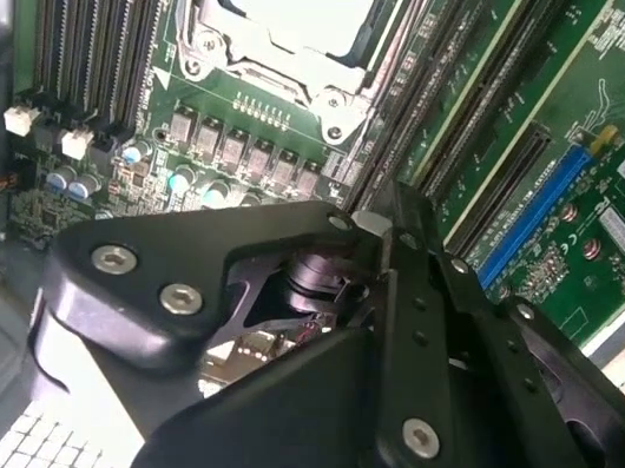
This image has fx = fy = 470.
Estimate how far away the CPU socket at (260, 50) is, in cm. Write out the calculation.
Real size ≈ 7.5 cm
Edge pixels: (179, 50), (392, 50)
Size in the image = 392 − 179 = 213 px
Distance from the camera = focal length × real size ÷ size in the image = 470 × 7.5 ÷ 213 = 16.5 cm
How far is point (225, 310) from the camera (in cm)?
7.8
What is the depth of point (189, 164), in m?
0.19
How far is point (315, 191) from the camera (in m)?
0.19
